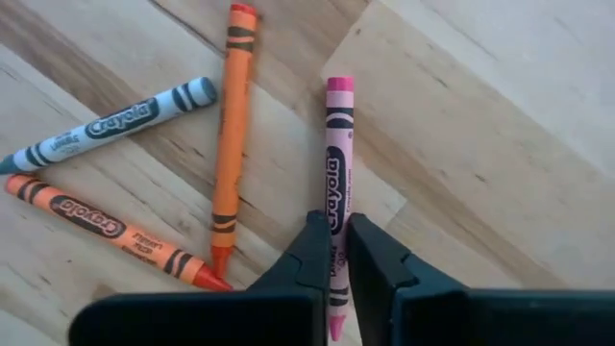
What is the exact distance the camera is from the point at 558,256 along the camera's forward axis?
0.101 m

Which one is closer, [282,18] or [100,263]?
[282,18]

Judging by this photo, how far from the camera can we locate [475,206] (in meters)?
0.102

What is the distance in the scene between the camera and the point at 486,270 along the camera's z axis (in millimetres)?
105

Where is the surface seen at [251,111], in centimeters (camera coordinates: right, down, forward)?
(-2.1, -2.0, 10.4)

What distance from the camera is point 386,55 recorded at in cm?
9.6

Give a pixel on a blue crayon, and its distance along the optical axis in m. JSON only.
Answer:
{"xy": [106, 122], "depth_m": 0.103}

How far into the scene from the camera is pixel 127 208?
11.6cm

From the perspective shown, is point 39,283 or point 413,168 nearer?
point 413,168

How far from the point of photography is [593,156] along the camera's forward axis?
0.095 metres

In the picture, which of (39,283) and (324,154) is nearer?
(324,154)

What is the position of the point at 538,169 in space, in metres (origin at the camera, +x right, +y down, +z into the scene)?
(0.071, -0.001, 0.097)

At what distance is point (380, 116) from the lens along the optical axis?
0.328 feet

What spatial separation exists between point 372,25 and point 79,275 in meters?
0.145

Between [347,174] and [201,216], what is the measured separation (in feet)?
0.184

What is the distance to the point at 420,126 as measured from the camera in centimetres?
9.9

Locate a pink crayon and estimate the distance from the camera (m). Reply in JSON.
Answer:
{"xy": [335, 168], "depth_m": 0.096}

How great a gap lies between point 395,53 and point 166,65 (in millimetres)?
75
